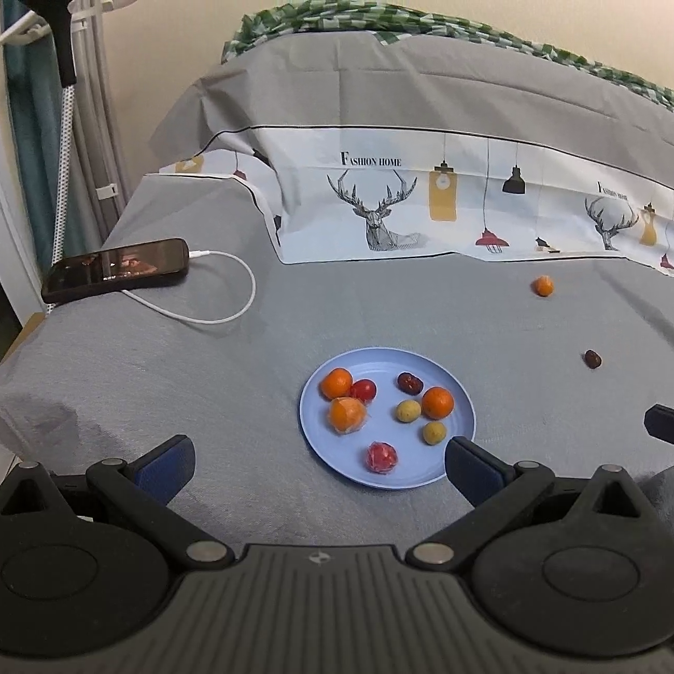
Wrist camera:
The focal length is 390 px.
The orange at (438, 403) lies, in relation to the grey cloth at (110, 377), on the right side of it in the image.
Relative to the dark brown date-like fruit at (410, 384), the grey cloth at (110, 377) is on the left in the image.
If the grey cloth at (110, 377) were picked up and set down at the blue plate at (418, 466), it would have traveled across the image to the right.
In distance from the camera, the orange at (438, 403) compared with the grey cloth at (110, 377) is farther.
